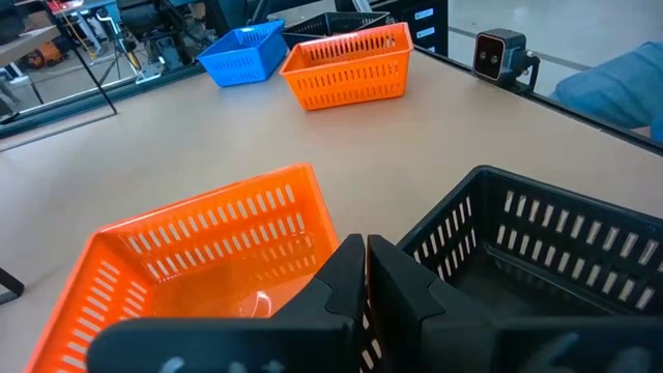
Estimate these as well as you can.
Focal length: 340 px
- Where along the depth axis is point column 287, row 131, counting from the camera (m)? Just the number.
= 0.381
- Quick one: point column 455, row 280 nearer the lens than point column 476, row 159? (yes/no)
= Yes
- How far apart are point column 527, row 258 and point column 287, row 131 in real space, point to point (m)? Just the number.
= 0.272
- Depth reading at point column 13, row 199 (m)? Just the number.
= 0.387
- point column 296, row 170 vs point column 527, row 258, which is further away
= point column 296, row 170
